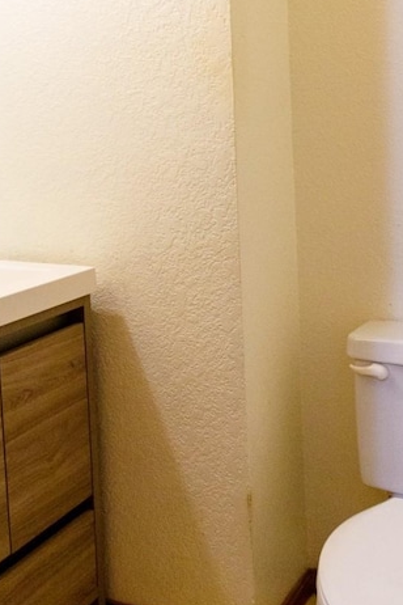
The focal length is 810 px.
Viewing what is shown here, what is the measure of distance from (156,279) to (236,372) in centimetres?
27

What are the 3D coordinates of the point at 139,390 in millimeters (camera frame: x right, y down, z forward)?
(-142, 197, 1891)

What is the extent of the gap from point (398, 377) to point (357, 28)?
785 millimetres

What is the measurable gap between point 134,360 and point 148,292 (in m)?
0.17

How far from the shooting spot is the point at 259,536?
1861 millimetres

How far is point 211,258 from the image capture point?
172 centimetres

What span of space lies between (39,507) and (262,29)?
3.71 ft

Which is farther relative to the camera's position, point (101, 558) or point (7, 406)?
point (101, 558)

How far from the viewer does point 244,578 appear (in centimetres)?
186

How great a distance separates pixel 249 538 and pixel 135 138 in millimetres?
906

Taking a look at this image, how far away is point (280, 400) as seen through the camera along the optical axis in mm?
1946

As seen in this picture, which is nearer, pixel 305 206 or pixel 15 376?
pixel 15 376

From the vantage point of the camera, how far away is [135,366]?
1884mm

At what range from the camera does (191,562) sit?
6.29 ft

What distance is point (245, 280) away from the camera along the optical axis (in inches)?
67.8

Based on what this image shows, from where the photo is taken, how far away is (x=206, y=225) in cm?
171

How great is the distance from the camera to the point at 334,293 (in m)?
1.97

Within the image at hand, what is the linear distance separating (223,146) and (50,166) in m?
0.47

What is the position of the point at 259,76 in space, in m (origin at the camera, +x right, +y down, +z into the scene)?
(0.13, -0.50, 1.73)

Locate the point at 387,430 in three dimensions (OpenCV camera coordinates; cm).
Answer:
(40, 27, 177)

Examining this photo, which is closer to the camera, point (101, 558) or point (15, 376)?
point (15, 376)
